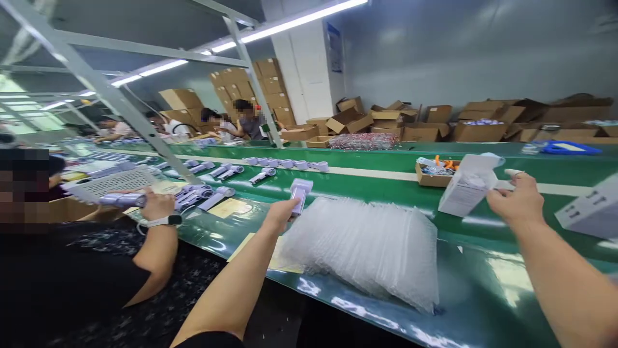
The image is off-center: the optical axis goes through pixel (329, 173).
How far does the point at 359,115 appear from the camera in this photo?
284.8 cm

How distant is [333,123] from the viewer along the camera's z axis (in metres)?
2.906

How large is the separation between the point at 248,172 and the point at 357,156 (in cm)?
80.8

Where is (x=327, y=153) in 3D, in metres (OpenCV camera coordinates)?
(-0.014, -0.216, 1.251)

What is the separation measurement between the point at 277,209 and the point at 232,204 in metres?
0.442

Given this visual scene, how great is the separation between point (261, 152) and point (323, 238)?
1.610 m

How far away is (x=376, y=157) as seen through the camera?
3.787ft

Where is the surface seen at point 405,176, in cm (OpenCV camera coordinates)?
(36.8, 1.9, 73.1)

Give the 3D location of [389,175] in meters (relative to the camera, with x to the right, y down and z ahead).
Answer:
(0.300, 0.014, 0.753)

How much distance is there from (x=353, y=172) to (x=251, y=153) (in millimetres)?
1491

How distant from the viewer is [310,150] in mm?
1310

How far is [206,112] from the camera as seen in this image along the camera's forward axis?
2014 mm

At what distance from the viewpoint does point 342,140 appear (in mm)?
1190

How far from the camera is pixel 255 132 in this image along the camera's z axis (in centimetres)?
207.0

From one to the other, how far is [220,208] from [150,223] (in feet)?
0.666

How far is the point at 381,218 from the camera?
383mm

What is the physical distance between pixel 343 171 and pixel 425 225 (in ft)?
1.686

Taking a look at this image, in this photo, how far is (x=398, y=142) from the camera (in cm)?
116.3
